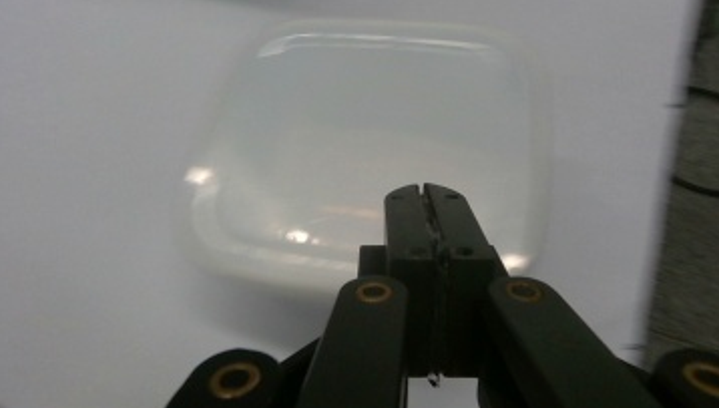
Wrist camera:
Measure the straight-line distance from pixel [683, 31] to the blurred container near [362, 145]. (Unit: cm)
19.2 cm
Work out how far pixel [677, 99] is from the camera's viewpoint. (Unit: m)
0.216 m
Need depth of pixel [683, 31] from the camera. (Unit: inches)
9.1 in
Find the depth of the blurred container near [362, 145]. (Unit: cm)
23.5 cm
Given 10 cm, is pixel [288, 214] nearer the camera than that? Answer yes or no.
No
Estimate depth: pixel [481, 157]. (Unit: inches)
8.7 in
